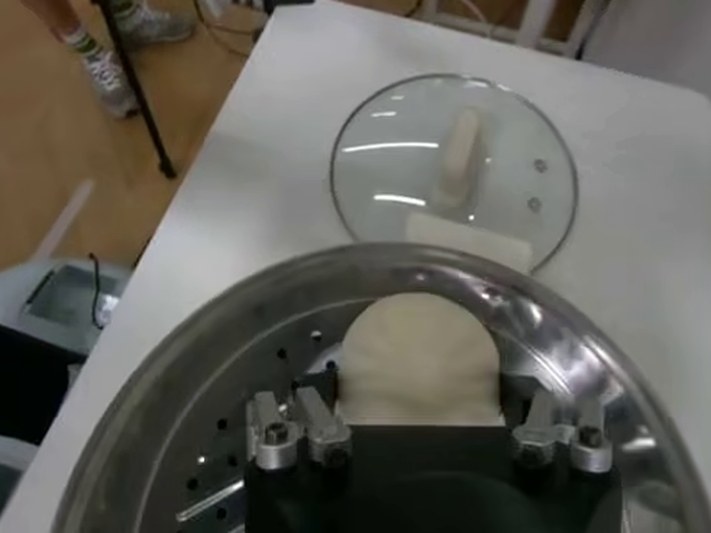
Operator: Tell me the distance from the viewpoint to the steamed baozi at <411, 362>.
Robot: 0.225 m.
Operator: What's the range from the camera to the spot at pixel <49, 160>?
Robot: Approximately 1.515 m.
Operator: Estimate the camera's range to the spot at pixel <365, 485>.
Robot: Roughly 0.138 m from the viewpoint.
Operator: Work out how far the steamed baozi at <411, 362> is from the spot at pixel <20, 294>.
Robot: It comes to 1.099 m.
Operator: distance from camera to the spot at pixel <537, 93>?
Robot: 0.599 m from the camera.
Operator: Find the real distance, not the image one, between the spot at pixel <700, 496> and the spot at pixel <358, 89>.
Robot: 0.537 m or so.
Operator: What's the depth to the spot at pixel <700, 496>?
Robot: Estimated at 0.210 m.
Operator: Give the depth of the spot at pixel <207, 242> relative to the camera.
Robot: Its depth is about 0.519 m.
